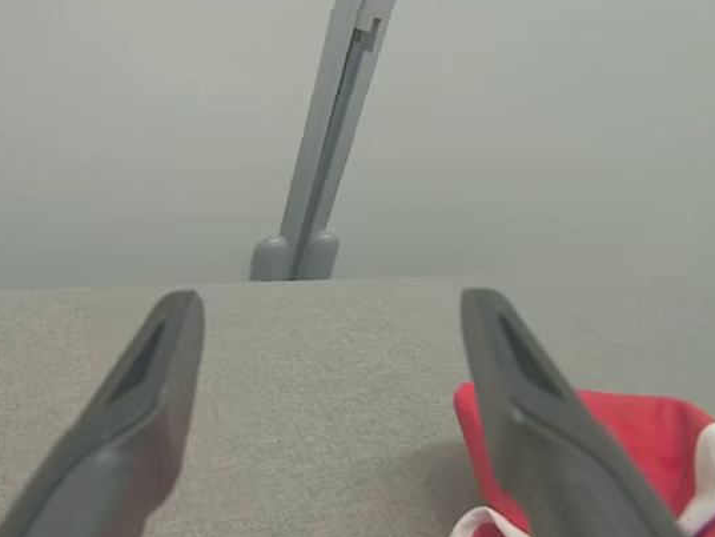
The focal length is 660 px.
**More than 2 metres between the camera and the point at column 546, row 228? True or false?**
False

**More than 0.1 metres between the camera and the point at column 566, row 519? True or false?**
False

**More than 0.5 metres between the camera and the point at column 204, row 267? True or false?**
True

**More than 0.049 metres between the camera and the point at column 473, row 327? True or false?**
True

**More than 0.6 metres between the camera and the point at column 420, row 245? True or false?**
True

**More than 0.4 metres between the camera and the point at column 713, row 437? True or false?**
False

